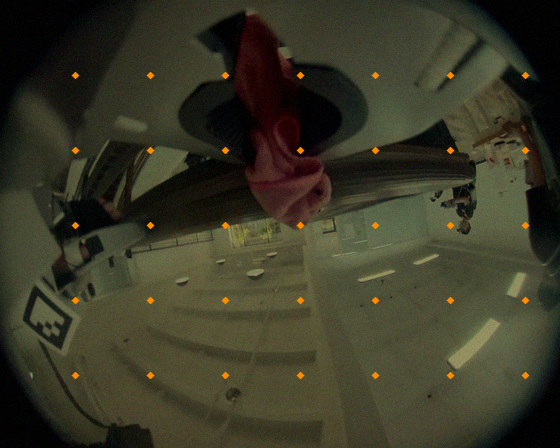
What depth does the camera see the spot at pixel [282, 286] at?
Looks like 5.05 m.
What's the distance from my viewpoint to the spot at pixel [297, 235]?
The camera is 6.86 m from the spot at pixel [297, 235].
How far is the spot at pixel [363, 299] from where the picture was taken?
It's about 3.42 m away.
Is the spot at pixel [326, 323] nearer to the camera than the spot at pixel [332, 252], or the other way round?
Should be the spot at pixel [326, 323].
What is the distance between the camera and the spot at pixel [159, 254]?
Somewhere near 4.34 m.
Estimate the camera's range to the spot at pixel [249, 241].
7.00 m or so.
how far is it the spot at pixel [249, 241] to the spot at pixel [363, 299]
~5.79 m
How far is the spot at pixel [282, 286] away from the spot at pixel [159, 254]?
Approximately 5.36 m.
